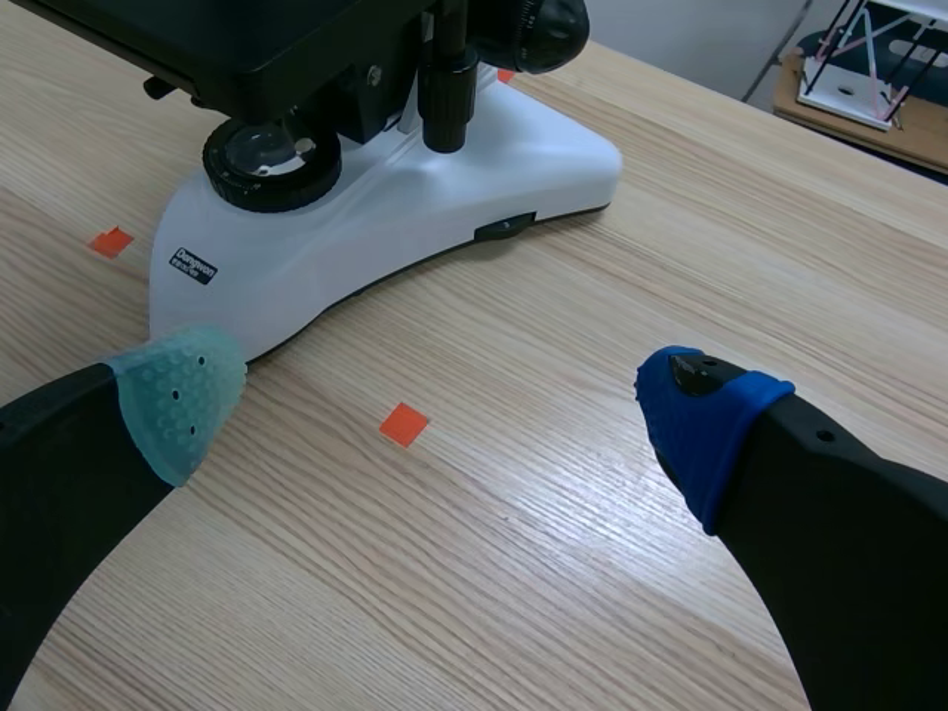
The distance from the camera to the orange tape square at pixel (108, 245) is 13.5 inches.
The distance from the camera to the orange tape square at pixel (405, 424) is 11.9 inches.
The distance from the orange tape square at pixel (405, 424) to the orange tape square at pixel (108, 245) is 8.4 inches.
